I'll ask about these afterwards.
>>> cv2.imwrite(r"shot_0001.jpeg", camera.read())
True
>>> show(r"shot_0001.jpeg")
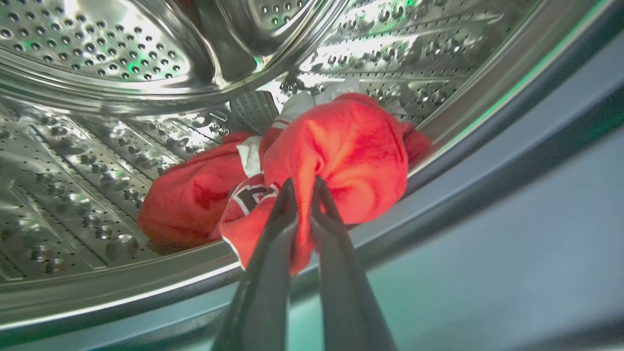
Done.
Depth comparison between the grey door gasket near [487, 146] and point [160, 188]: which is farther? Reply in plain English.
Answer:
Point [160, 188] is the more distant one.
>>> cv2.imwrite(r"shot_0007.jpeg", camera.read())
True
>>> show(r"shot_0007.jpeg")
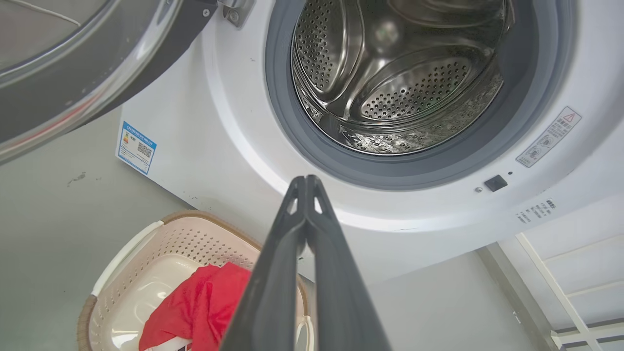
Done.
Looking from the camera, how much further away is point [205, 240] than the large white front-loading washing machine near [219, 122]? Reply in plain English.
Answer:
About 0.075 m further away.
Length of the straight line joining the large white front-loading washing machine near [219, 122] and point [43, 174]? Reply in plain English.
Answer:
Approximately 0.364 m.
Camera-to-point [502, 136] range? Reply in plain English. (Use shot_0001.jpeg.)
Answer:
Its depth is about 0.118 m.
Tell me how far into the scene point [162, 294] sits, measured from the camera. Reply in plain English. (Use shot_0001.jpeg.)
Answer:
Close to 0.140 m.
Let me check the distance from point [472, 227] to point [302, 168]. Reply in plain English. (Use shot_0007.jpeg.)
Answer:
I'd say 0.288 m.
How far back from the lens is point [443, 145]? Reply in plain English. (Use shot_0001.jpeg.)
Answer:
It's 0.132 m away.
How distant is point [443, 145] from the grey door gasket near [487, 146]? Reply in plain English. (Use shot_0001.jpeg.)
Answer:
Around 0.021 m, point to point.
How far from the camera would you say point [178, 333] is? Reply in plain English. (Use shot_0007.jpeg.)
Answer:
It's 0.339 m away.
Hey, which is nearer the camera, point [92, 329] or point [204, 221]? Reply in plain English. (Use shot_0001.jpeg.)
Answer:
Point [92, 329] is closer.
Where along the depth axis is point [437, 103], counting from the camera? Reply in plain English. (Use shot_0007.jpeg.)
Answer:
Maybe 0.685 m.
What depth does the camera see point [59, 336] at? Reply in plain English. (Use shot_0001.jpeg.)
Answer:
I'd say 0.109 m.
